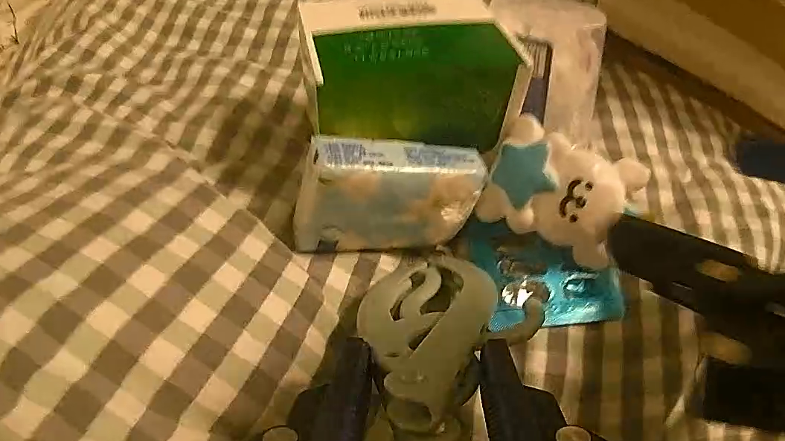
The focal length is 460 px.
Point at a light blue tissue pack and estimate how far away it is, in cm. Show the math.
Position in the image: (390, 192)
Endpoints: (298, 192), (474, 205)
Span in pixels = √((474 − 298)² + (205 − 192)²) = 176 px
Real span ≈ 7.1 cm
Depth = focal length × real span ÷ span in pixels = 460 × 7.1 ÷ 176 = 18.6 cm
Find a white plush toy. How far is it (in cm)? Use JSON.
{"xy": [559, 188], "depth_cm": 18.5}
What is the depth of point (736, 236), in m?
0.207
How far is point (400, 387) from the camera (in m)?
0.115
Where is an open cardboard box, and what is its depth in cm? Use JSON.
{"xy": [737, 27], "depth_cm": 23.1}
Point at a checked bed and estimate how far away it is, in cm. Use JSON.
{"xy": [89, 250], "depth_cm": 11.4}
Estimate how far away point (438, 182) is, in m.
0.177
